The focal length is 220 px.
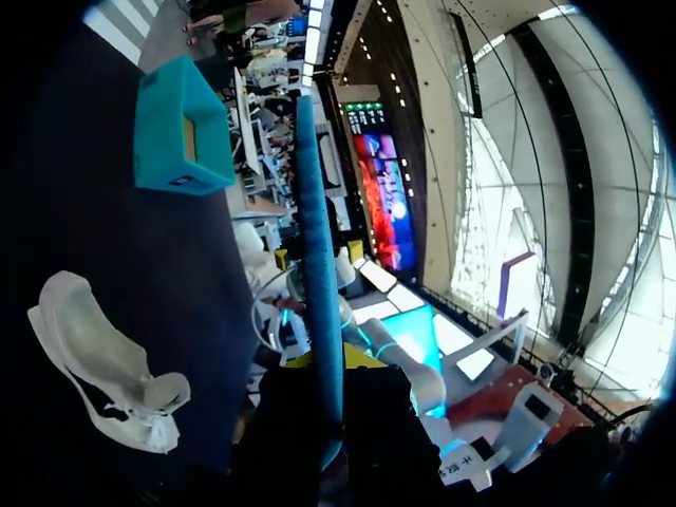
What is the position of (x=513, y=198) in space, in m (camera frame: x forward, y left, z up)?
(3.802, -4.107, 1.403)

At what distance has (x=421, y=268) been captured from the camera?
677.5cm

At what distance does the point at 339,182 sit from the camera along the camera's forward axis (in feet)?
23.37

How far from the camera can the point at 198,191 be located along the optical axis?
0.58 metres

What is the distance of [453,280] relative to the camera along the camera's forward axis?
19.245 ft

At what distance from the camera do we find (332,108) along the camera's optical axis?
21.739ft

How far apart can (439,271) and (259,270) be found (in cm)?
622.8

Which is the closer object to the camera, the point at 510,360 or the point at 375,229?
the point at 510,360

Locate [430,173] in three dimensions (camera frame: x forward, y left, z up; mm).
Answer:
(5512, -2634, 2369)

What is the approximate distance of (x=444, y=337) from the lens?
3299mm

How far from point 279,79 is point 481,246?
703.5 cm

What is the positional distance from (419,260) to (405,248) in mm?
611

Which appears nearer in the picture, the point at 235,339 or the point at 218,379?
the point at 218,379

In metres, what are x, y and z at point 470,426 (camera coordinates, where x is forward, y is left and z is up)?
(1.644, -1.530, -1.899)

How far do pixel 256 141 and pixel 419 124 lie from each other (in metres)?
4.90

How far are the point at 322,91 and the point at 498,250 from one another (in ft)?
25.24

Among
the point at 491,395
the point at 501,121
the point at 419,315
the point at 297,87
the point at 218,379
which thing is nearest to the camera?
the point at 218,379

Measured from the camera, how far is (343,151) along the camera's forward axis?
6.81m

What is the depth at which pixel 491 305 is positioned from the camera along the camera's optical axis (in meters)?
4.47

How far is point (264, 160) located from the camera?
2843 millimetres

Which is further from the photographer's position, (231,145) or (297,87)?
(297,87)

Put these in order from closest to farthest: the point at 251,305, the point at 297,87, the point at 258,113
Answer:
the point at 251,305 → the point at 258,113 → the point at 297,87

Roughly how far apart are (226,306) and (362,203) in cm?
661.9
